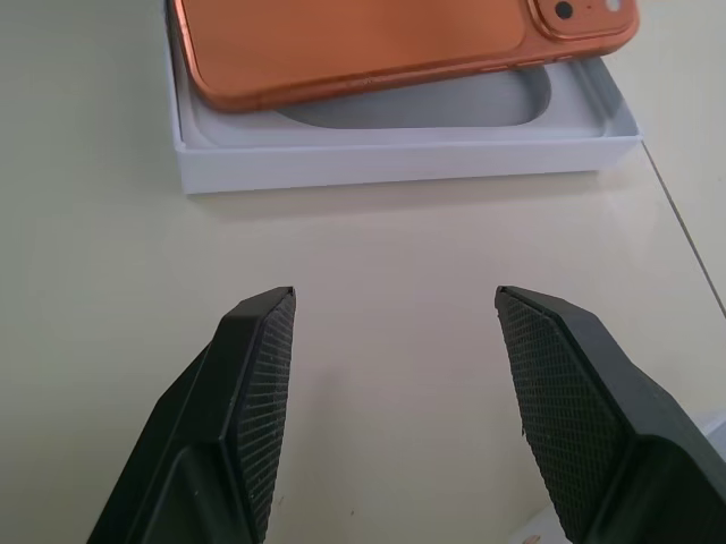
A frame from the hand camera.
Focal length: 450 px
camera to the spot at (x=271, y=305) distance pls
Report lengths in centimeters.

8.2

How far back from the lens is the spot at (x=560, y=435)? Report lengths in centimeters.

7.1

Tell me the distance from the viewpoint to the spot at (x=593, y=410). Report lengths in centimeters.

6.2

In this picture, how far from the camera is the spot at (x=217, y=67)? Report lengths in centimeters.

13.8

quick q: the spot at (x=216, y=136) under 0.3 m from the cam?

Yep.

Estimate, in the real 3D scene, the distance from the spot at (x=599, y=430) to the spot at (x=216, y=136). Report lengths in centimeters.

13.0

